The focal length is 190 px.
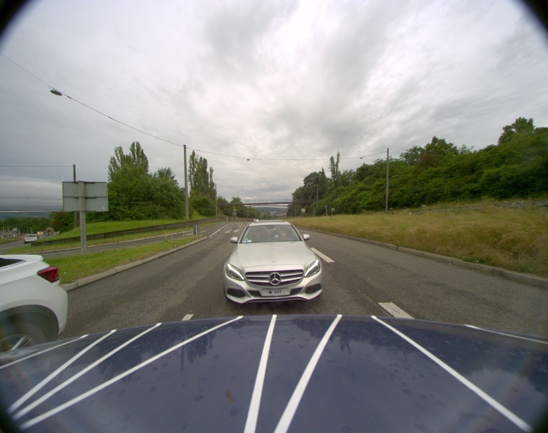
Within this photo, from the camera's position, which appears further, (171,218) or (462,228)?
(171,218)

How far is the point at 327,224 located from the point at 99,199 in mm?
15765

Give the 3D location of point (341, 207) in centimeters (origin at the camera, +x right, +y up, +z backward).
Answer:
(1765, 294, -5088)

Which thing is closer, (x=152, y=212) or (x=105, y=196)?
(x=105, y=196)

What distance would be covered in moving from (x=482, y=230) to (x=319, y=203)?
64009 millimetres

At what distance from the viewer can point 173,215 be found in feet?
99.8

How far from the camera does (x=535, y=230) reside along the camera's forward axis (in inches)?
199

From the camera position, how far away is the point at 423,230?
8.53 metres

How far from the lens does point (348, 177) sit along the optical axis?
3097 inches

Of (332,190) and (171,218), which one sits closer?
(171,218)

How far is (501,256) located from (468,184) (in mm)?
25440

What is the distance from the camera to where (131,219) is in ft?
88.8

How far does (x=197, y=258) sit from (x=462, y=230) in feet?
32.6

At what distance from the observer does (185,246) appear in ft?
35.9

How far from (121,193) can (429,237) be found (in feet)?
111

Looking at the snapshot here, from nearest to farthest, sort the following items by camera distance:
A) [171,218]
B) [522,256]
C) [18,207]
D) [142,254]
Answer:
[522,256] → [142,254] → [171,218] → [18,207]

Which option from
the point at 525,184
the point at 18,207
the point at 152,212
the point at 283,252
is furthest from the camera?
the point at 18,207

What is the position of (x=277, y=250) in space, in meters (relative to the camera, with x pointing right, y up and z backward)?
(0.06, -0.68, -4.19)

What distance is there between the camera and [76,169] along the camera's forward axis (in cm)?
2949

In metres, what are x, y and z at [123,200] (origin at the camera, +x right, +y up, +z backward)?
(-21.21, 2.61, -26.96)

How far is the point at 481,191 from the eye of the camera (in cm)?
2163

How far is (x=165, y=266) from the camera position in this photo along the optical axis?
23.2 ft

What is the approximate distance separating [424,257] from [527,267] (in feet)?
7.78
